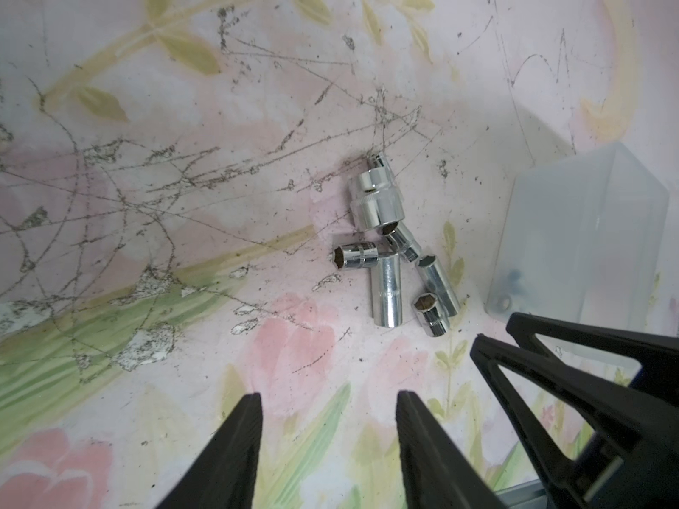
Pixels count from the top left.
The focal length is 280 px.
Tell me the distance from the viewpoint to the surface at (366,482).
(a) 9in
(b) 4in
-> (a)
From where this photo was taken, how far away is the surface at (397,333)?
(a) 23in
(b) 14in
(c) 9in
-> (c)
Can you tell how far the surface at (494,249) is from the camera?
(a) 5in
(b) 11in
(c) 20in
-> (b)
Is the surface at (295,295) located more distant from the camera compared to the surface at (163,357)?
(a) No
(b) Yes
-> (b)
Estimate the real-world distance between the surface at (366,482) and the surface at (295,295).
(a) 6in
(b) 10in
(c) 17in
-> (a)
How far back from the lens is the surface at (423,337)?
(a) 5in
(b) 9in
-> (b)
